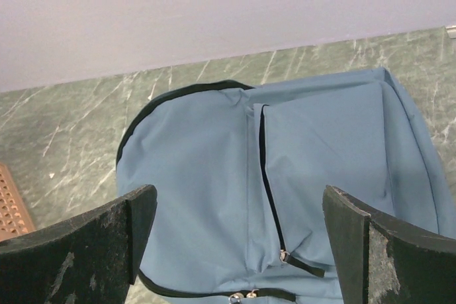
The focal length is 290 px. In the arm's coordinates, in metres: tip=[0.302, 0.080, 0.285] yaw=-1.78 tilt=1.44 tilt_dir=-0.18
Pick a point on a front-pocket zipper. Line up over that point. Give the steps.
Front-pocket zipper: pixel (286, 258)
Where the gripper would land: (287, 275)
Gap right in the image: about 0.003 m
Gap up in the image: about 0.014 m
Image right, in the arm's axes = (cos(yaw), sin(yaw)) = (cos(-1.78), sin(-1.78)) = (-0.208, -0.978)
Image up, in the arm's axes = (-sin(yaw), cos(yaw)) = (0.978, -0.208)
Move = gap right * image right + gap up * image up = 0.003 * (-0.208, -0.978) + 0.014 * (0.978, -0.208) = (0.013, -0.006) m
Goal = tip + move = (0.302, 0.080) + (0.013, -0.006) = (0.315, 0.074) m
Distance to move = sqrt(0.013^2 + (-0.006)^2) = 0.014 m
Already lined up (within 0.02 m)? 0.014 < 0.02, so yes
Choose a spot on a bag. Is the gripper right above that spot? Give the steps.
Bag: pixel (239, 148)
Where the gripper would land: (287, 275)
Gap right in the image: about -0.049 m
Gap up in the image: about 0.154 m
Image right, in the arm's axes = (cos(yaw), sin(yaw)) = (cos(-1.78), sin(-1.78)) = (-0.208, -0.978)
Image up, in the arm's axes = (-sin(yaw), cos(yaw)) = (0.978, -0.208)
Move = gap right * image right + gap up * image up = -0.049 * (-0.208, -0.978) + 0.154 * (0.978, -0.208) = (0.161, 0.016) m
Goal = tip + move = (0.302, 0.080) + (0.161, 0.016) = (0.463, 0.096) m
Distance to move = sqrt(0.161^2 + 0.016^2) = 0.162 m
Lined up (within 0.02 m)? 0.162 >= 0.02, so no
